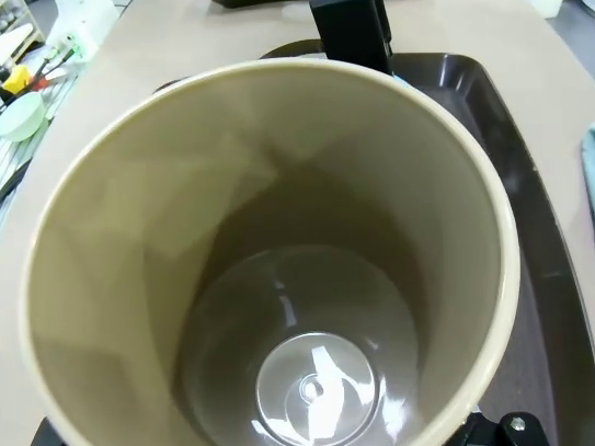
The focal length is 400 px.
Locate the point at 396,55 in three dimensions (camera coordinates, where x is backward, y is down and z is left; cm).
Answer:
(-30.6, -14.0, -8.3)

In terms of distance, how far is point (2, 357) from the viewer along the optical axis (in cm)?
22.9

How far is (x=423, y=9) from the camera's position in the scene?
39.6 centimetres

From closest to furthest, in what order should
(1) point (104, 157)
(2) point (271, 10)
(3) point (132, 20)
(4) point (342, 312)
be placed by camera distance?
(1) point (104, 157)
(4) point (342, 312)
(2) point (271, 10)
(3) point (132, 20)

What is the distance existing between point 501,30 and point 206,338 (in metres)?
0.42

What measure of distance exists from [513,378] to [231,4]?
1.614 ft

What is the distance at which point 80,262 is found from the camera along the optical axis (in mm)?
97

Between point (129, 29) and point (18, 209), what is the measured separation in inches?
12.34

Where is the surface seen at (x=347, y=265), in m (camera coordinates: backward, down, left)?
(-0.154, 0.017, -0.020)

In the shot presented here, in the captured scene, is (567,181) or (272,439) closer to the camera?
(272,439)

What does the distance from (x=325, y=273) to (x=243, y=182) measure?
50 millimetres

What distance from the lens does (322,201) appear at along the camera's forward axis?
13.9 cm

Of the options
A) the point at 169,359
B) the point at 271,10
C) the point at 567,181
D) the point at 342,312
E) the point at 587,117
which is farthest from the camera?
the point at 271,10

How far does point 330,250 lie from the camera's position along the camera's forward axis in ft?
0.51

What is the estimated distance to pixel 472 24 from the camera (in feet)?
1.22

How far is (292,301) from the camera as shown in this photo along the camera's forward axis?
0.16 metres

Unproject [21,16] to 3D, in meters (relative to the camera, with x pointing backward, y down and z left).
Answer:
(-2.398, -1.733, 2.249)

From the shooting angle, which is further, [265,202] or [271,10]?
[271,10]

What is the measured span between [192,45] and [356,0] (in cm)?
28.9

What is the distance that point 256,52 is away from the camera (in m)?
0.38

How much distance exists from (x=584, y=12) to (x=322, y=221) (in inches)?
123.96

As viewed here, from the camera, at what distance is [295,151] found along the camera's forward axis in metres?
0.13

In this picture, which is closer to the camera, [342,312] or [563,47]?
[342,312]
